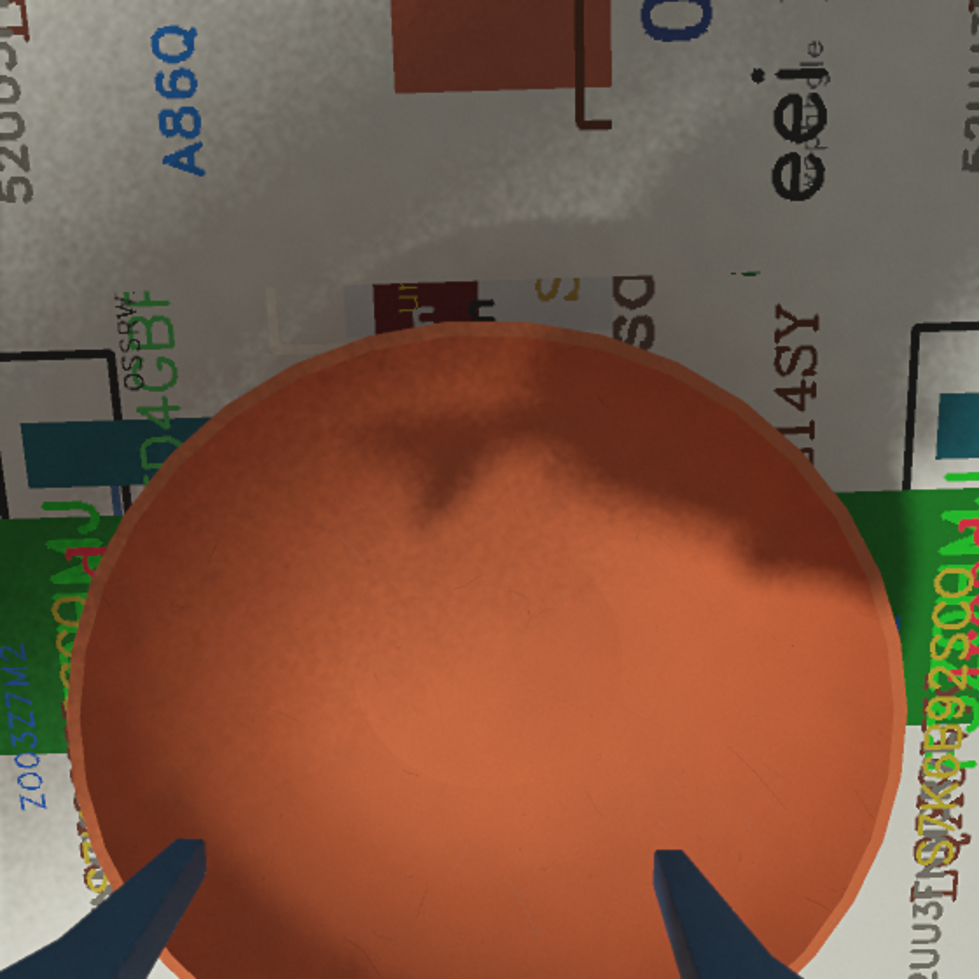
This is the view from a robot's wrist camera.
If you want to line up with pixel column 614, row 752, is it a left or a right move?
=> It's right for pixel column 614, row 752.
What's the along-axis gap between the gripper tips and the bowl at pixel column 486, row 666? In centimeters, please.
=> 9.6 cm more.
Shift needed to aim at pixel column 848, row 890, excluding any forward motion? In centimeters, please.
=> Translate 9.4 cm to the right and 3.9 cm down.
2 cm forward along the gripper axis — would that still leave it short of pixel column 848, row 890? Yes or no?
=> Yes
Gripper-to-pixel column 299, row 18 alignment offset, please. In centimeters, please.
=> The offset is 3.9 cm to the left and 17.0 cm up.
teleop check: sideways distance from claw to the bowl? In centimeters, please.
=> I'd say 0.8 cm to the right.
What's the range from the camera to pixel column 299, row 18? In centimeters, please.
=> 20.8 cm, roughly.
